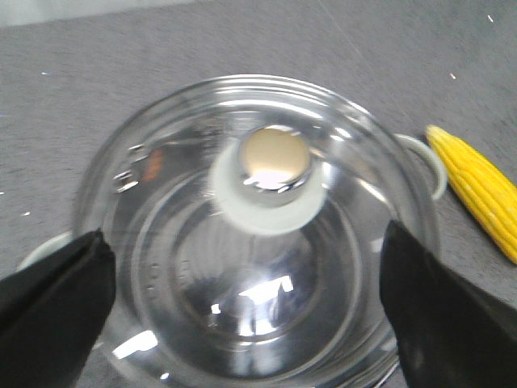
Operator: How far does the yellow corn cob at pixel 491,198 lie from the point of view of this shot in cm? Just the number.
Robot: 40.4
